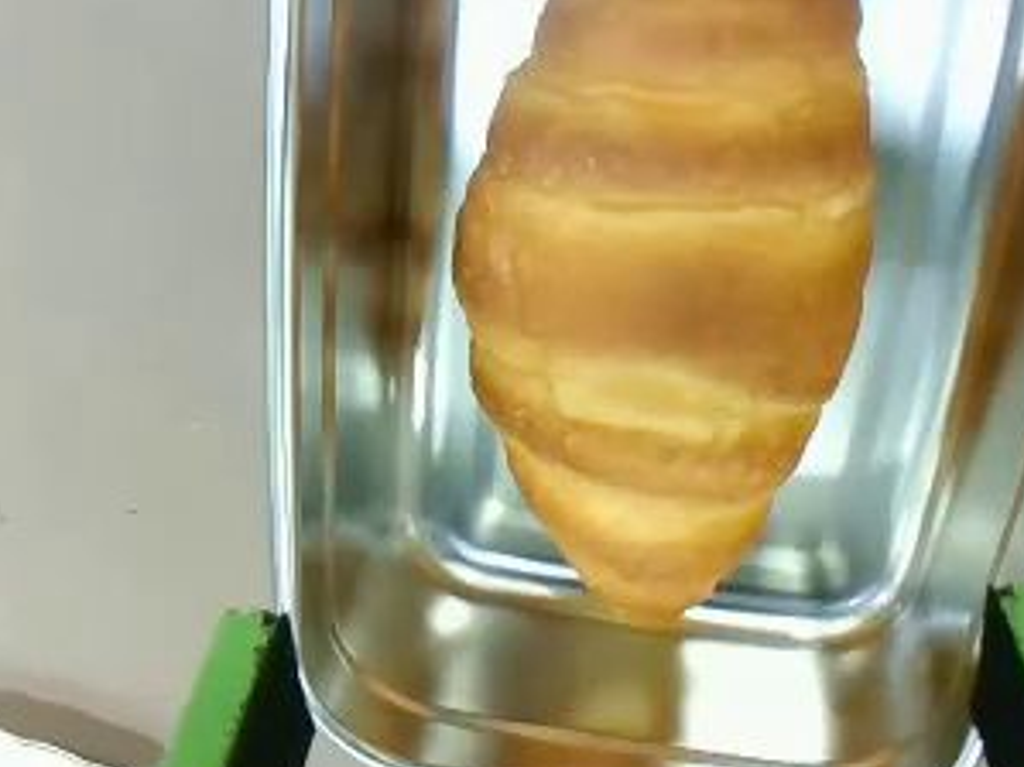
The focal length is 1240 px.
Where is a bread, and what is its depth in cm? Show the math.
Location: (662, 234)
Edge pixels: (489, 138), (864, 269)
Apparent span = sqrt((864 - 489)^2 + (269 - 138)^2) = 397 px
Real span ≈ 6.2 cm
Distance from the camera = focal length * real span / apparent span = 1240 * 6.2 / 397 = 19.4 cm
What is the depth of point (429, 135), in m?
0.22
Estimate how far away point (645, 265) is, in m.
0.18
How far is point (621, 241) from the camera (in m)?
0.18
